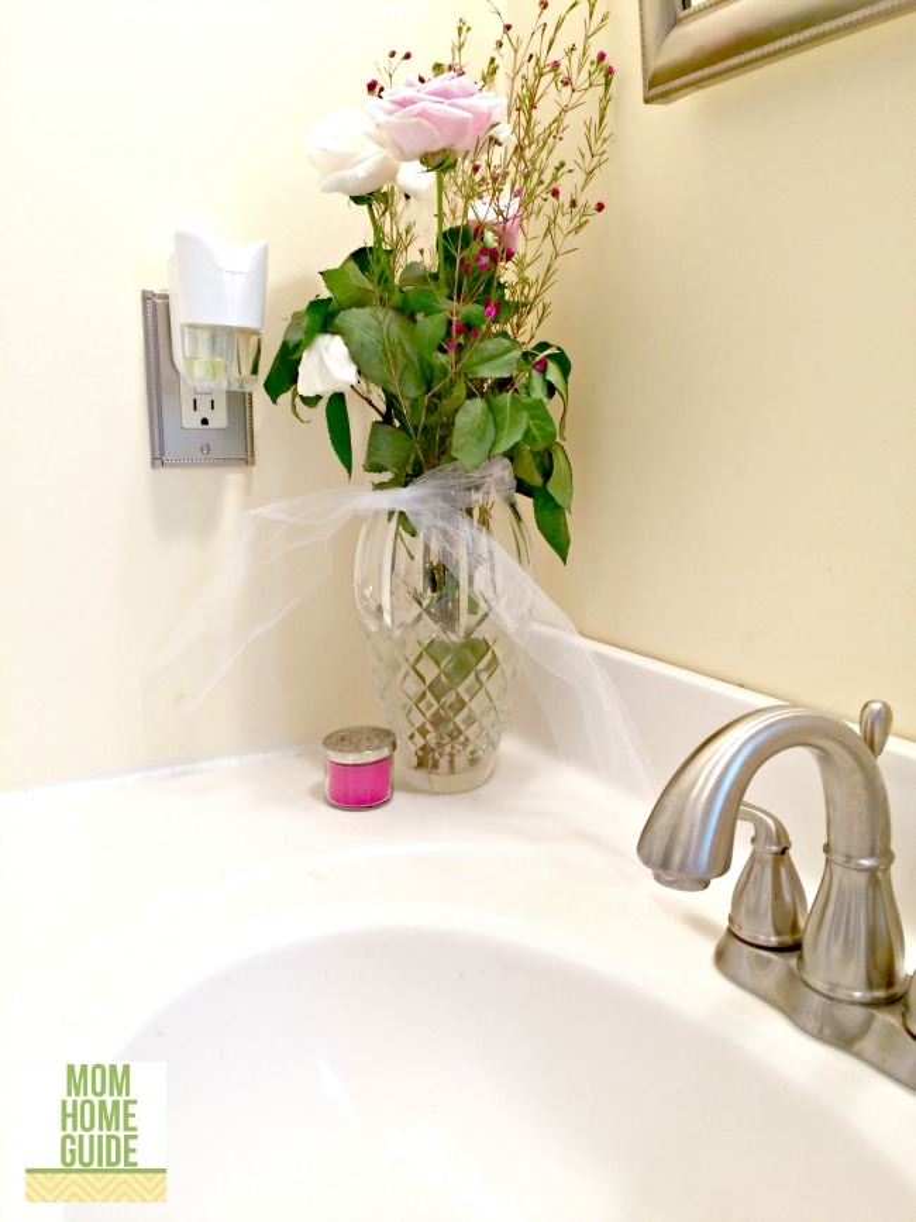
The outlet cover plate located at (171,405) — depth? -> 82.4 cm
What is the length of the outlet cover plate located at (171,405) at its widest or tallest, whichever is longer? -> 12.1 cm
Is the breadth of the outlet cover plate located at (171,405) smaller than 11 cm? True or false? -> True
